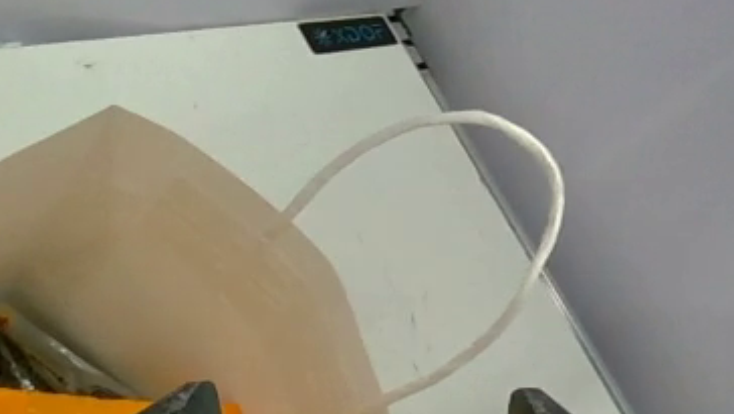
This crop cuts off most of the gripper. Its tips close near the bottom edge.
1. Sideways distance, fingertips to the paper bag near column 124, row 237? No need to be exact.
left by 0.10 m
2. what's the forward distance to the paper bag from the fingertips along the gripper's axis
No need to be exact.
0.14 m
